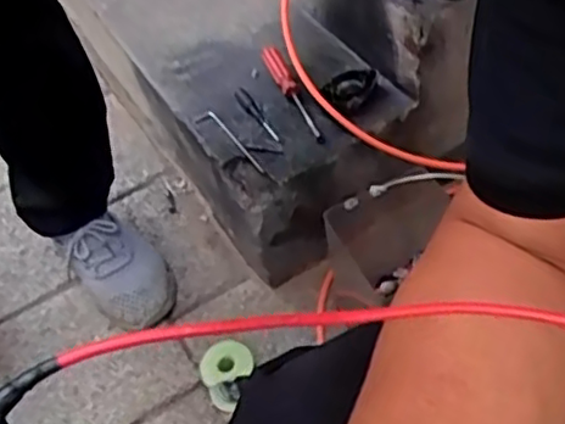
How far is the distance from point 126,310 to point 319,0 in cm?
48.8

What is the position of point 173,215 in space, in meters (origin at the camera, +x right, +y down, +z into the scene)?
(-0.157, 0.004, 1.112)

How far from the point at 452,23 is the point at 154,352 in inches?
21.74

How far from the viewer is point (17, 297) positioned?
1048mm

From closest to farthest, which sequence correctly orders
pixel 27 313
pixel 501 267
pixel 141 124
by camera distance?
pixel 501 267
pixel 27 313
pixel 141 124

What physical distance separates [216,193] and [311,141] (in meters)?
0.159

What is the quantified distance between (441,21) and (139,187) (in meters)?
0.528

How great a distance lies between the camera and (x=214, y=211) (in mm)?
1097

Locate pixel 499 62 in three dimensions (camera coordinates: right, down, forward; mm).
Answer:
(93, -64, 322)

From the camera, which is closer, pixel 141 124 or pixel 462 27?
pixel 462 27

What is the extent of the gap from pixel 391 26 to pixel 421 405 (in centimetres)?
67.9

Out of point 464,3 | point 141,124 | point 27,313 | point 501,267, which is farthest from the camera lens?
point 141,124

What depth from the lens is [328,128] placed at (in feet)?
3.112

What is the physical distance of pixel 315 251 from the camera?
3.400 feet

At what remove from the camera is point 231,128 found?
0.968m

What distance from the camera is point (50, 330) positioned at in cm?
101.0

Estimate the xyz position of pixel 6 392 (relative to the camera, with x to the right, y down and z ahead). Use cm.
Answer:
(-6.8, 4.4, 19.1)

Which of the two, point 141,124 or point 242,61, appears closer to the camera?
point 242,61

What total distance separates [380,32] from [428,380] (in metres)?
0.706

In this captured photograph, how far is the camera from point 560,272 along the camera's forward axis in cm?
34.7

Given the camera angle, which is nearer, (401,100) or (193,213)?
(401,100)

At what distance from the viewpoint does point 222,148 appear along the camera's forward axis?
3.145 ft

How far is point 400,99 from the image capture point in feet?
3.151
